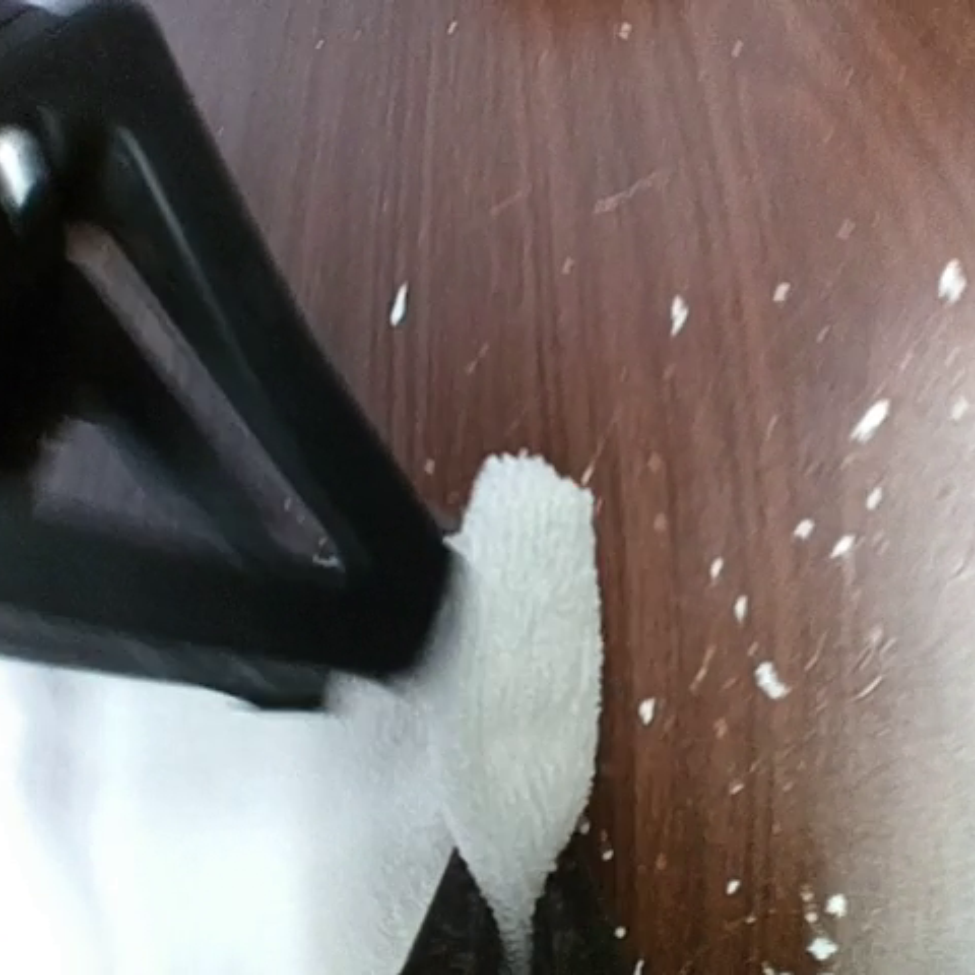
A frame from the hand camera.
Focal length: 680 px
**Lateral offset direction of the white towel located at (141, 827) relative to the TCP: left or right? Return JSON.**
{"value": "left"}

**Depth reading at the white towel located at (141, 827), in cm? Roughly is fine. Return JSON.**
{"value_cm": 14}

